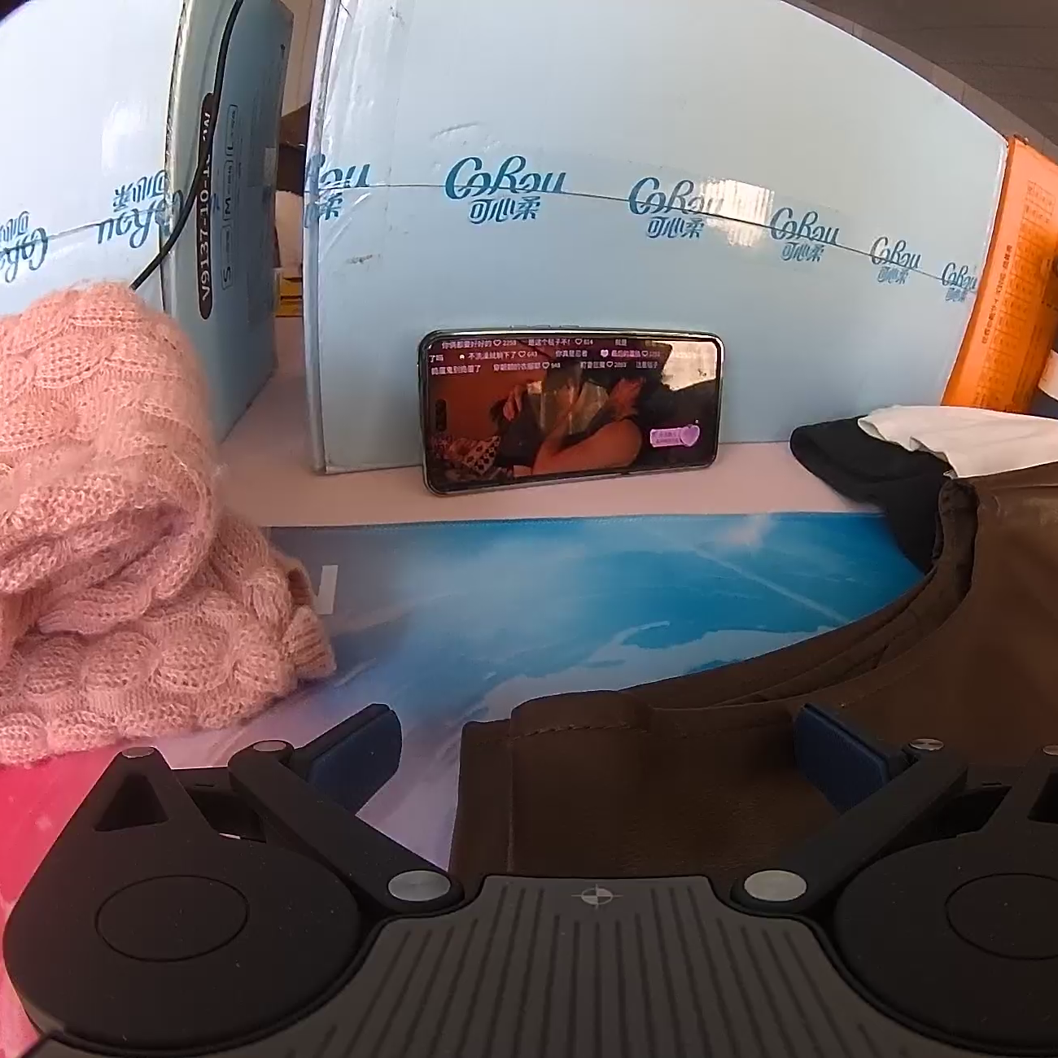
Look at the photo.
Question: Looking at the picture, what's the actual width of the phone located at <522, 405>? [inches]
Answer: 3

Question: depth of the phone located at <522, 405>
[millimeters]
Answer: 278

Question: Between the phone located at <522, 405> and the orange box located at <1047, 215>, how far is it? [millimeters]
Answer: 488

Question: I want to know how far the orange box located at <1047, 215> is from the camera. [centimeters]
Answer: 35

